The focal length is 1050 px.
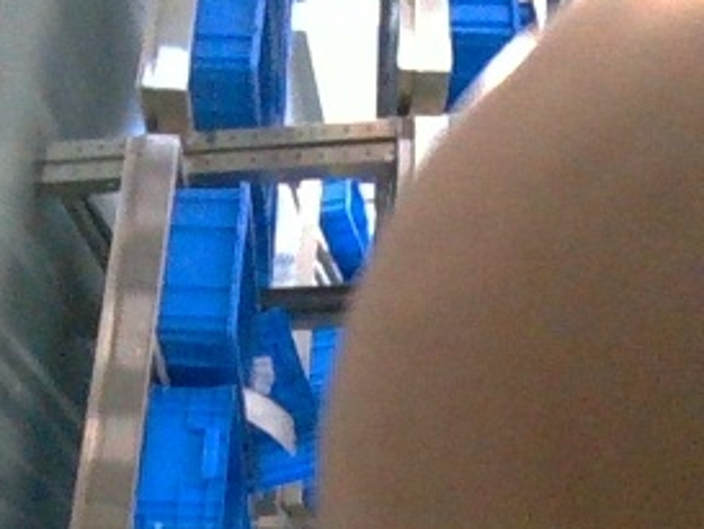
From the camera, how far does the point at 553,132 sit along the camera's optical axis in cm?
5.7

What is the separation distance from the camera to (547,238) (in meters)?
0.054

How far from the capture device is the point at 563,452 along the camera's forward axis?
51 millimetres

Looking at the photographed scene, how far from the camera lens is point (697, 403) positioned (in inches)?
1.90

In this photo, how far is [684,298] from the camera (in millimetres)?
50

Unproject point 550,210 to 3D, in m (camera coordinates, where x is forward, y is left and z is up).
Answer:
(0.055, -0.010, 0.003)

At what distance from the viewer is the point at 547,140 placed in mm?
57

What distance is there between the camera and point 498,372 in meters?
0.054

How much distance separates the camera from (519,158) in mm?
58

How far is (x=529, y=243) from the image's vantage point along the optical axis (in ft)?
0.180

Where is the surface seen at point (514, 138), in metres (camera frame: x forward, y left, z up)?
(0.059, -0.009, 0.007)
